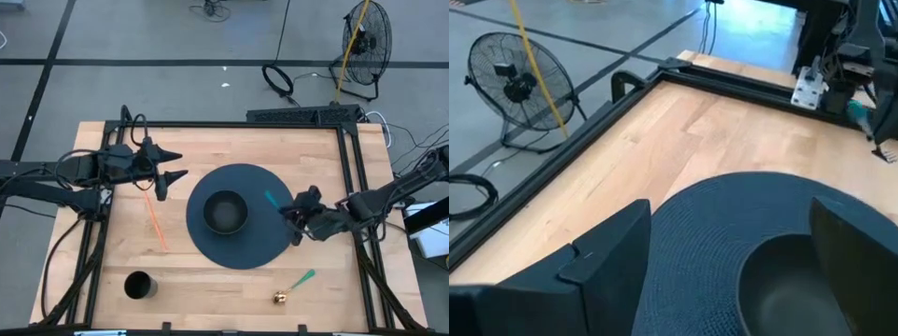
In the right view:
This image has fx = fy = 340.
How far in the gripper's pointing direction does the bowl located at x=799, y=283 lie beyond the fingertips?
7.4 inches.
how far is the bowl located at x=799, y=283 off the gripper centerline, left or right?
3.8 inches right.
